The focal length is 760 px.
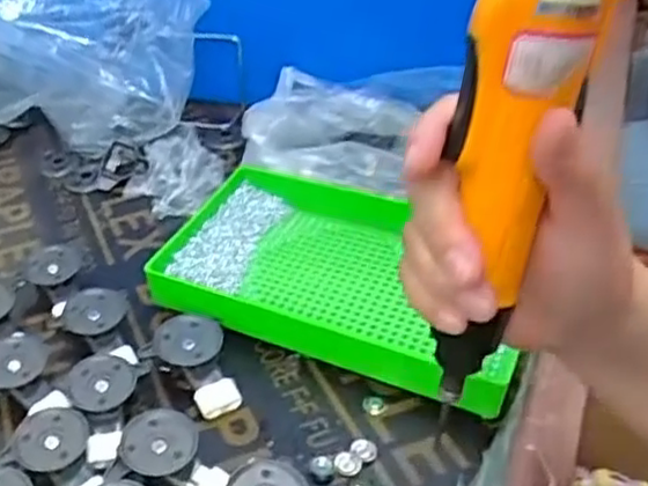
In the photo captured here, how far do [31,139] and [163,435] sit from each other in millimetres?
435

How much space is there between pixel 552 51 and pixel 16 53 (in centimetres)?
55.9

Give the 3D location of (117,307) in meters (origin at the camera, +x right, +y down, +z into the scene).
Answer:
(-0.141, 0.044, 0.503)

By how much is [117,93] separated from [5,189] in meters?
0.139

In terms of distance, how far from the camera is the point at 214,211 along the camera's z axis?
59.1 centimetres

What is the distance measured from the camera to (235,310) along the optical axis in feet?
1.624

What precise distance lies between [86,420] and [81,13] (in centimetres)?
44.0

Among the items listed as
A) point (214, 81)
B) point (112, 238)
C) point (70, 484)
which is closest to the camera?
point (70, 484)

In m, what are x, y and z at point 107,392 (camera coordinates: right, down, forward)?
(-0.131, 0.091, 0.444)

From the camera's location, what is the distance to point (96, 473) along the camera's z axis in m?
0.414

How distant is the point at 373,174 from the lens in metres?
0.594

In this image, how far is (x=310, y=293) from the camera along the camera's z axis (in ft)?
1.772

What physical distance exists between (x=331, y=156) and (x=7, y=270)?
0.272m

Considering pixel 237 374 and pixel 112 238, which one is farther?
pixel 112 238

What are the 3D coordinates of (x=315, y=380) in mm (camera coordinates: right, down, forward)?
(-7, 88, 492)

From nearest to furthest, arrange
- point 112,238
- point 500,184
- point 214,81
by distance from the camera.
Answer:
point 500,184
point 112,238
point 214,81

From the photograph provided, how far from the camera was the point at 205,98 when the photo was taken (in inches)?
31.80

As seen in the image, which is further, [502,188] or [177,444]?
[177,444]

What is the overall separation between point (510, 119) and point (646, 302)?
0.375ft

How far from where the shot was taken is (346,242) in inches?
23.04

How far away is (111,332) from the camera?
0.490m

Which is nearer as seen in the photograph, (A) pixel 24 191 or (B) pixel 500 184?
(B) pixel 500 184

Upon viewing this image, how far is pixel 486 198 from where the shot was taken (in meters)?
0.316
